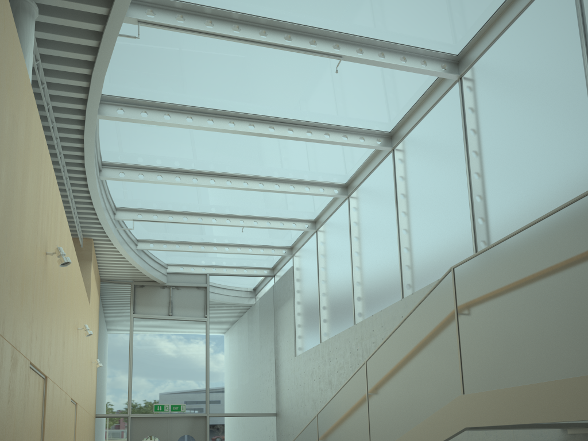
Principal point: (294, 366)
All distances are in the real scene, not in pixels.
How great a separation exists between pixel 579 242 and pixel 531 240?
363mm

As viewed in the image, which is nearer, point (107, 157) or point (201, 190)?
point (107, 157)

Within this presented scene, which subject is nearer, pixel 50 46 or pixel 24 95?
pixel 24 95

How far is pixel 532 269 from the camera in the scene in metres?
3.06

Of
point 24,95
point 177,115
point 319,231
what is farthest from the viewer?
point 319,231

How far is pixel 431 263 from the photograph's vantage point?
682 cm

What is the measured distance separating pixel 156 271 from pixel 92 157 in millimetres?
5914

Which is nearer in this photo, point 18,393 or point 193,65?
point 18,393

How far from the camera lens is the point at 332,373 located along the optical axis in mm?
9976

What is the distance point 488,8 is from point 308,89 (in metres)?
2.31

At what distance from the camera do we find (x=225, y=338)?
13.5 meters

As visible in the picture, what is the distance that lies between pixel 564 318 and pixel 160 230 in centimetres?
975

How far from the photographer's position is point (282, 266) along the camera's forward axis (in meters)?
13.5

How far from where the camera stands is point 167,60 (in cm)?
587

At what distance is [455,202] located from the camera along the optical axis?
635cm

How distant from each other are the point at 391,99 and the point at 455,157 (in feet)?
4.71

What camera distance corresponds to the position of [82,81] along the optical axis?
17.8ft

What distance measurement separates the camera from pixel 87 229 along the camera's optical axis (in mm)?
9431

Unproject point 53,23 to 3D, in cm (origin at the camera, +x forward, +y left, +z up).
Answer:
(462, 228, 325)

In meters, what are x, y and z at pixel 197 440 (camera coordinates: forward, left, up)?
(12.92, 2.56, -1.95)

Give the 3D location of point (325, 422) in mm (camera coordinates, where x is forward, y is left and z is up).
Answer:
(6208, -406, -710)

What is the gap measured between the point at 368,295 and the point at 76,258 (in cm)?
474

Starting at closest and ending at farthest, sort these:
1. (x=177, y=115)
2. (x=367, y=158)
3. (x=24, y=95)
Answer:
1. (x=24, y=95)
2. (x=177, y=115)
3. (x=367, y=158)
